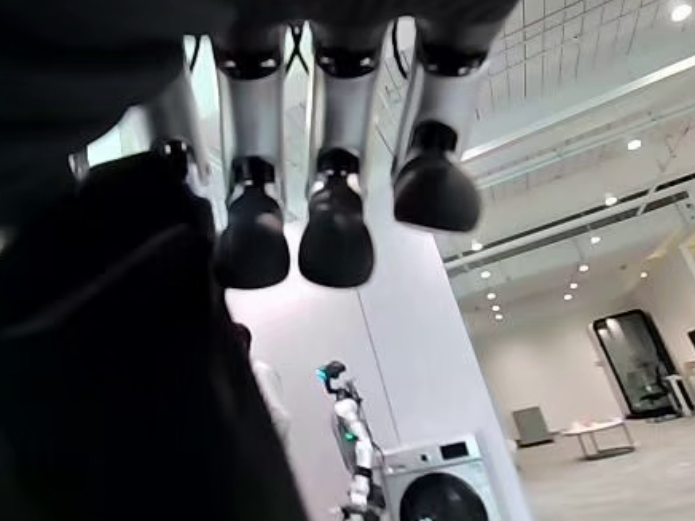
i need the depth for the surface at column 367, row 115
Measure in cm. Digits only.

11.4

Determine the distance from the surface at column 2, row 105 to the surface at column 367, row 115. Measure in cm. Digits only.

7.5

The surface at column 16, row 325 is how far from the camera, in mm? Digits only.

69

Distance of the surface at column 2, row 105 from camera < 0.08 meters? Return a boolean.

true

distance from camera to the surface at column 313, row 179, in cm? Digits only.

11.8

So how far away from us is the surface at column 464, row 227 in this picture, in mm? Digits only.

111

